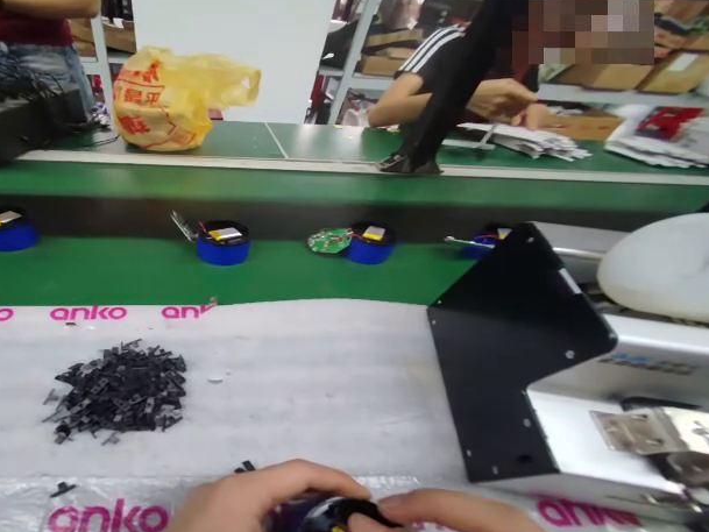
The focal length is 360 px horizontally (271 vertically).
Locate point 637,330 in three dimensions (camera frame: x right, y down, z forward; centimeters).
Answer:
(12.0, 4.0, 21.8)

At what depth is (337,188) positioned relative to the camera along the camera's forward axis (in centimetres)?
71.5

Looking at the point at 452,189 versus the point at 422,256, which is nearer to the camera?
the point at 422,256

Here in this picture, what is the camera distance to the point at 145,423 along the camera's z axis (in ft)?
0.672

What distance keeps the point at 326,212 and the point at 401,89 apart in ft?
1.577

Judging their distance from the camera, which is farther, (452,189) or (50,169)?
(452,189)

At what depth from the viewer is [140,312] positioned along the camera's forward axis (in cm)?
27.7

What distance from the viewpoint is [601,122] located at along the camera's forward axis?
2.343 meters

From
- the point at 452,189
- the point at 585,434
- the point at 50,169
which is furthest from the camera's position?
the point at 452,189

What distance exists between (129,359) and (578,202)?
103.2cm

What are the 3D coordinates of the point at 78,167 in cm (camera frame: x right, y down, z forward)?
(-44.5, -22.5, 50.6)

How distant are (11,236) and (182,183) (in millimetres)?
337

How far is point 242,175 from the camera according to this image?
24.66 inches

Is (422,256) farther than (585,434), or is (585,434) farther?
(422,256)

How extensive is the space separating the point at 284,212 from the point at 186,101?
1.006ft

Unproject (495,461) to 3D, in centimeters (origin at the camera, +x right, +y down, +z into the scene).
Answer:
(7.8, 15.3, 24.8)

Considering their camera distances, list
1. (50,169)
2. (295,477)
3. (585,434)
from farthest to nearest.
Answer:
(50,169) → (585,434) → (295,477)

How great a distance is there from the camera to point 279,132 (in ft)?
5.656

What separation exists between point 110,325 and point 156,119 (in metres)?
0.496

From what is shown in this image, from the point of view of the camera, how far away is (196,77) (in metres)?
0.552

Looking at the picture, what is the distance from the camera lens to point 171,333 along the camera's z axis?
0.270 meters

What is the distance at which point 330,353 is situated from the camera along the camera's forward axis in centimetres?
29.9

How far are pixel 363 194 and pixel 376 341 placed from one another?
1.640 feet
